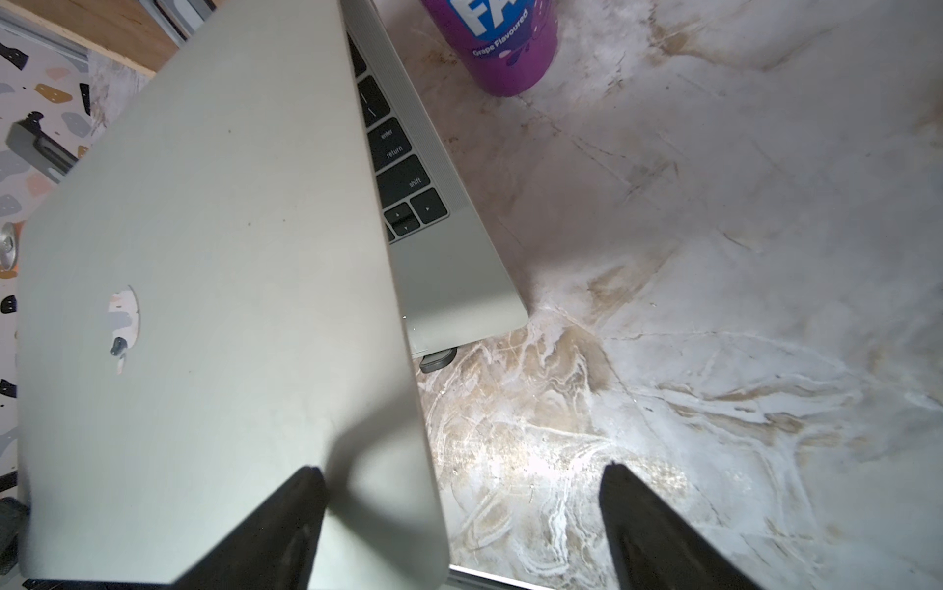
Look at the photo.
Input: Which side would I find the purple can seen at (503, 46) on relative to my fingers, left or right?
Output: right
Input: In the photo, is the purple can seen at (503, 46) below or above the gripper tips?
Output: above
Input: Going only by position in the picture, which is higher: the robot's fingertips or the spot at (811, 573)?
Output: the robot's fingertips
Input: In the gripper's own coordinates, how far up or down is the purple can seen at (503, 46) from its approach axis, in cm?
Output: 12.2cm up
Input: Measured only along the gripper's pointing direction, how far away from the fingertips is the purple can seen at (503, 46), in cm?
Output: roughly 17.1cm
